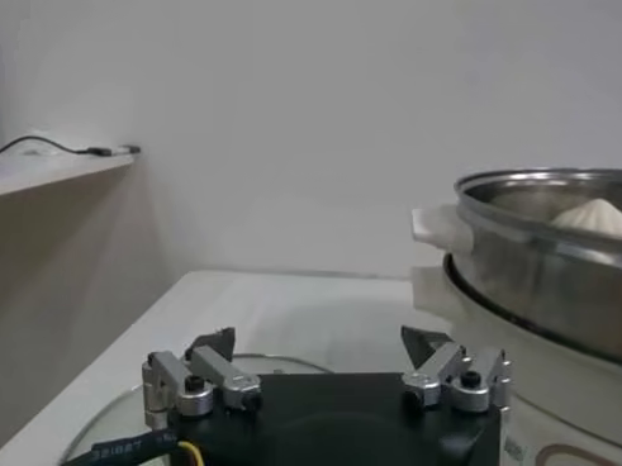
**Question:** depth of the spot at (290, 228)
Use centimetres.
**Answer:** 71

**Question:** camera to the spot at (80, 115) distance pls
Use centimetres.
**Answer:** 70

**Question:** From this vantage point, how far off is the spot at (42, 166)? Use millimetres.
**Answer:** 550

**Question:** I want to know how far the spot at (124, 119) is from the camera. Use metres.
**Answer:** 0.70

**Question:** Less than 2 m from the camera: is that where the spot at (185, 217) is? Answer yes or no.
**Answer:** Yes.

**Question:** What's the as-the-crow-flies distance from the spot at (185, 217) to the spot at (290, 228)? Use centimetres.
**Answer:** 19

